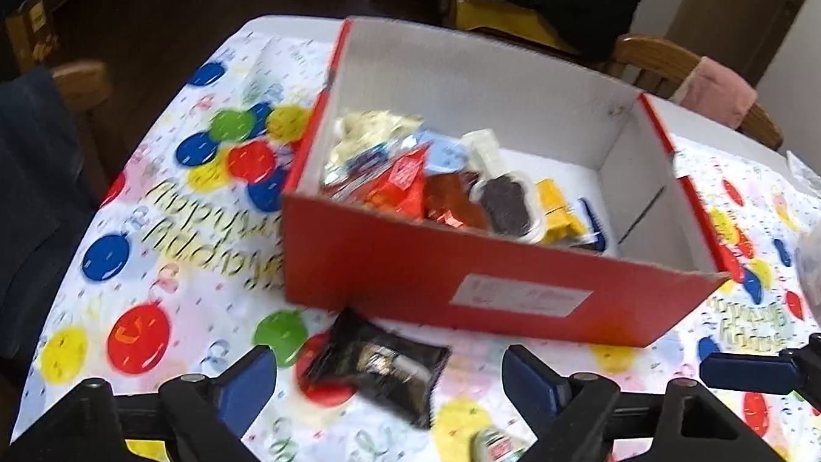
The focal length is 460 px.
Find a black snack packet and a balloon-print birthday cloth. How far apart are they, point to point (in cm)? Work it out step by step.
Black snack packet: at (375, 366), depth ≈ 25.6 cm
Balloon-print birthday cloth: at (183, 228), depth ≈ 31.9 cm
Offset across the image ≈ 16.9 cm
Depth offset = 31.9 − 25.6 = 6.3 cm
Straight-line distance = √(offset across the image² + depth offset²) = √(16.9² + 6.3²) = 18.0 cm
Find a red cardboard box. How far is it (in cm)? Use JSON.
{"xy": [492, 274], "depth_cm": 24.3}
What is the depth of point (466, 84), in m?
0.39
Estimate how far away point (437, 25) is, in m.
2.19
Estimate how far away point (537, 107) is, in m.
0.40
